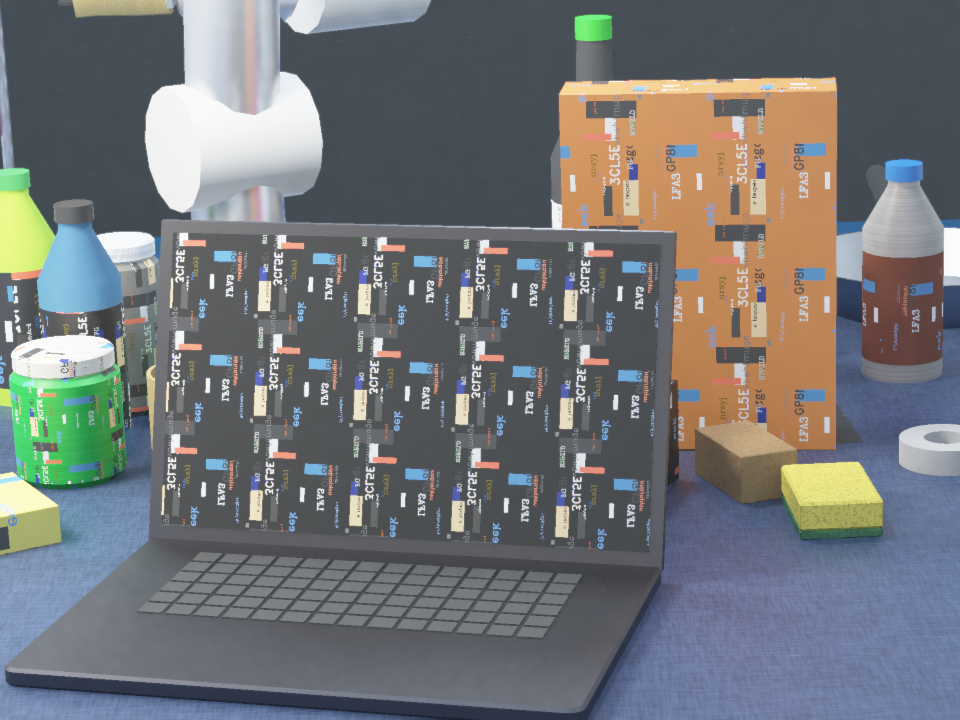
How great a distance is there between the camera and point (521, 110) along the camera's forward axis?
17.944 ft

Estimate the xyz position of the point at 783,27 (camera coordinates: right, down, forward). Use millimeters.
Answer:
(654, -716, 5389)

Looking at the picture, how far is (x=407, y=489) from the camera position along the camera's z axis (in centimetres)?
167.1

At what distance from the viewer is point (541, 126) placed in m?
5.476

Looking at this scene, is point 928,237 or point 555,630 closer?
point 555,630

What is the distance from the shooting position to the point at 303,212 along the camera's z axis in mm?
5558

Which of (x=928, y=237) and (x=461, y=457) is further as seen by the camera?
(x=928, y=237)

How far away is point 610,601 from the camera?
1570 mm

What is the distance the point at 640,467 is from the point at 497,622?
16.0 cm

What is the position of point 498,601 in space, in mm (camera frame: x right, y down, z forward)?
(12, 152, 1576)

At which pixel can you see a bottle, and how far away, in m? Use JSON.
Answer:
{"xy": [902, 281], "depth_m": 2.040}

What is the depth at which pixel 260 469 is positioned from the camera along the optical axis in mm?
1698

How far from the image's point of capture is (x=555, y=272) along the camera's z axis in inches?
64.87

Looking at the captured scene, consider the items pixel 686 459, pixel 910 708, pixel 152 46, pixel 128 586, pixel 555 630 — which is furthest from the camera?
pixel 152 46

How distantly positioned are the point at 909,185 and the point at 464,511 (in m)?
0.577

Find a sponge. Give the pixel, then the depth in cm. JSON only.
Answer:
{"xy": [831, 501], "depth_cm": 169.7}

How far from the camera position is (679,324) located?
6.172 feet

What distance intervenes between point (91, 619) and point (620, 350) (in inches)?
15.02

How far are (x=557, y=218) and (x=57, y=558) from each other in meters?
0.564
